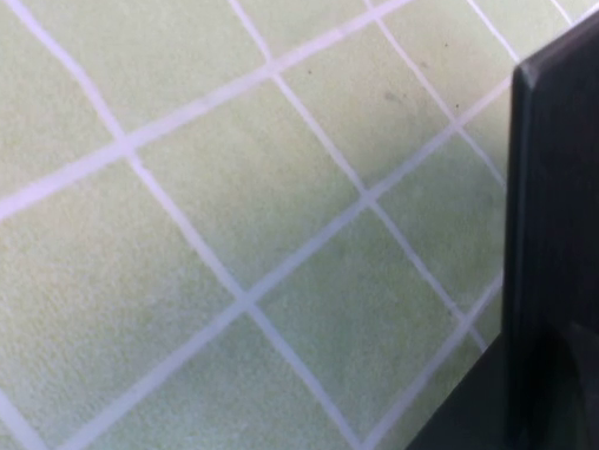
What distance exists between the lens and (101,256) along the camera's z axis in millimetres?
133

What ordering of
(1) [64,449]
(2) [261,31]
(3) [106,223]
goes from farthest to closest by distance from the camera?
(2) [261,31]
(3) [106,223]
(1) [64,449]

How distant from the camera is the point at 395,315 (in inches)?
6.44

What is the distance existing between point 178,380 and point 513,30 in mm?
173

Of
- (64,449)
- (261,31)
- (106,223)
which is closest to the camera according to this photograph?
(64,449)

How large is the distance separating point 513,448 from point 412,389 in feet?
0.15

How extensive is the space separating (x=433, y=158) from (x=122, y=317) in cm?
10.0

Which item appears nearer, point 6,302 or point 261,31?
point 6,302

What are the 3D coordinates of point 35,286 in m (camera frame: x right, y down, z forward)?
(-0.045, 0.011, 0.125)

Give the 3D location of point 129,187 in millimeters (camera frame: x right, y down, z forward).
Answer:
(-34, -7, 142)

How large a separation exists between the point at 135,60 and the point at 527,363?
0.333 ft

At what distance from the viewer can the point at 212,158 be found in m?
0.15

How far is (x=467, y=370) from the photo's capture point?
0.553ft

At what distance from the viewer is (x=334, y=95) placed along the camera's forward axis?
0.600 feet

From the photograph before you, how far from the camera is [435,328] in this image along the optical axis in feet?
0.55

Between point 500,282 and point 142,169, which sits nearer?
point 142,169

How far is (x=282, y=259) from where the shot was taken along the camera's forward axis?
0.15 metres

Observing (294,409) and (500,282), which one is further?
(500,282)

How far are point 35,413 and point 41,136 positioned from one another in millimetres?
52

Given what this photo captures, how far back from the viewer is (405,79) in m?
0.20

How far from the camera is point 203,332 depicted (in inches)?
5.39

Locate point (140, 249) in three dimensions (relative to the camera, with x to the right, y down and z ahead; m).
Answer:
(-0.030, 0.005, 0.137)

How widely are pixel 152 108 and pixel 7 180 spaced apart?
0.04m
